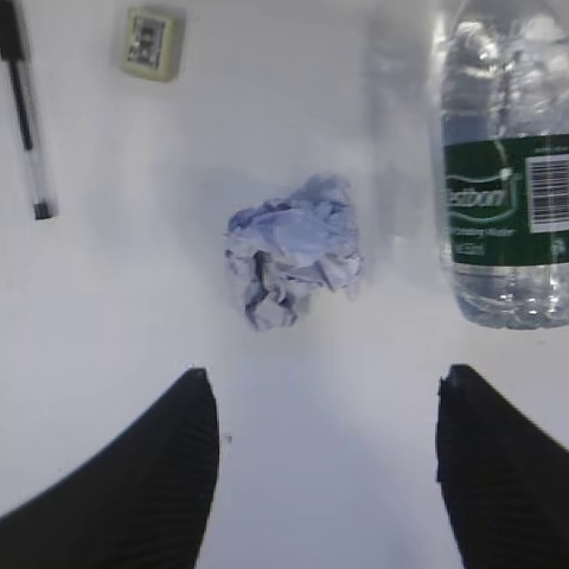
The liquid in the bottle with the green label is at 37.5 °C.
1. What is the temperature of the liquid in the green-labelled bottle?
The liquid in the green-labelled bottle is at 37.5 °C.
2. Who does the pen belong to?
I can't tell who owns the pen from this view.
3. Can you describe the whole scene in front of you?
I see a pale, whitish surface with a crumpled piece of paper near the middle, a pen at the upper left and a small yellowish block near the top. A clear plastic bottle with a green label is on the right. My two dark gripper fingers come in from the bottom of the view.
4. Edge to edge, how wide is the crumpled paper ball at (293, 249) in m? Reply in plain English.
roughly 0.069 m
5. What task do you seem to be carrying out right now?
I seem to be reaching with my open gripper to pick up the item lying between my fingers.
